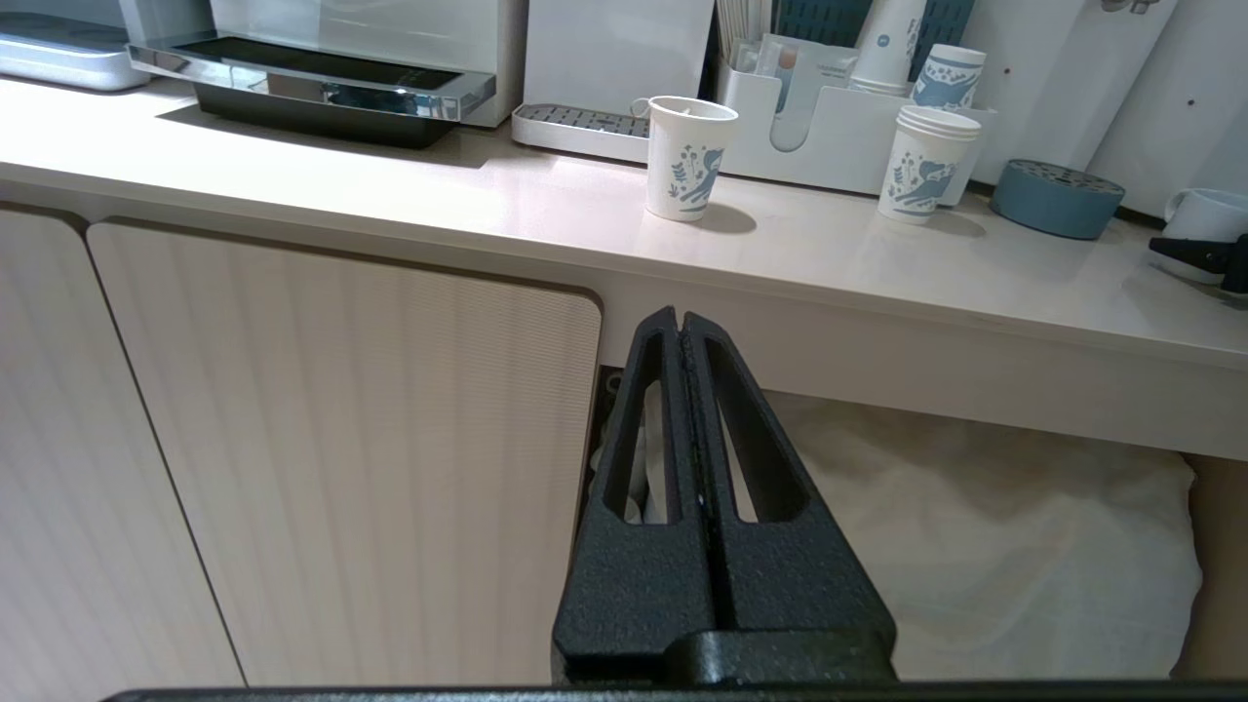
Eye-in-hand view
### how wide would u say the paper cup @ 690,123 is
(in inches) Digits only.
2.4

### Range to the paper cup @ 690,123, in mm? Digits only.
494

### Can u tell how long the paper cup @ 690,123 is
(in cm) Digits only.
10.5

